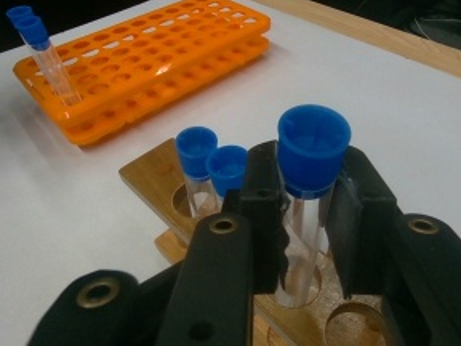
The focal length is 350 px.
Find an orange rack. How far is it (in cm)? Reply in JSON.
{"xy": [148, 61], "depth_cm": 33.3}
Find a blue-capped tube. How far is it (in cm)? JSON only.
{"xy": [314, 132], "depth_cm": 7.3}
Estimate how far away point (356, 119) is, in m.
0.332
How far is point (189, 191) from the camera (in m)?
0.152
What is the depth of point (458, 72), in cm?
41.7
